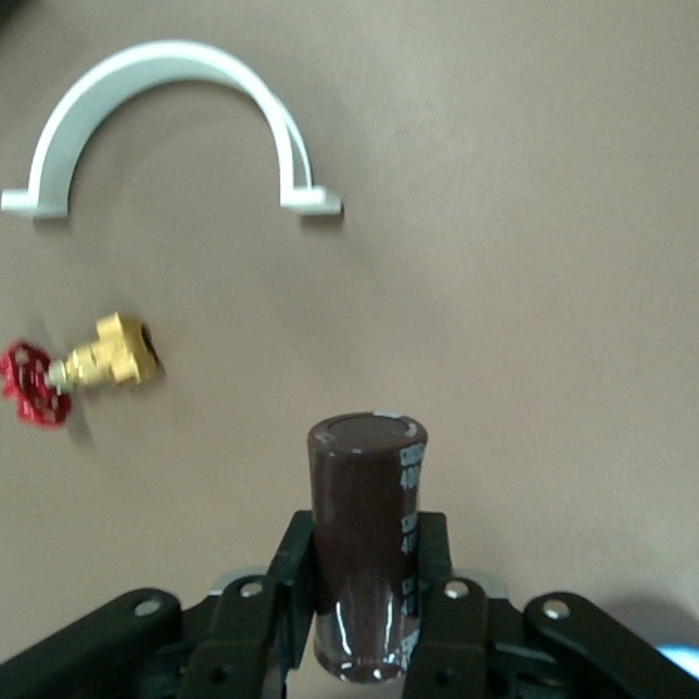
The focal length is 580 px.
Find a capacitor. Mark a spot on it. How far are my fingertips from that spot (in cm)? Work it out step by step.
Where the fingertips would meet: pixel (367, 566), depth ≈ 16.4 cm
Capacitor: pixel (367, 558), depth ≈ 13.5 cm
Forward = object depth − fingertip depth = 13.5 − 16.4 = -2.9 cm
Right of the fingertips ≈ 0.2 cm
Down from the fingertips ≈ -1.3 cm
Distance = √(forward² + right² + down²) = √((-2.9)² + 0.2² + (-1.3)²) = 3.2 cm
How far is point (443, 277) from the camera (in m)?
0.313
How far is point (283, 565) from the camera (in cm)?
13.0
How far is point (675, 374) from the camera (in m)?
0.294
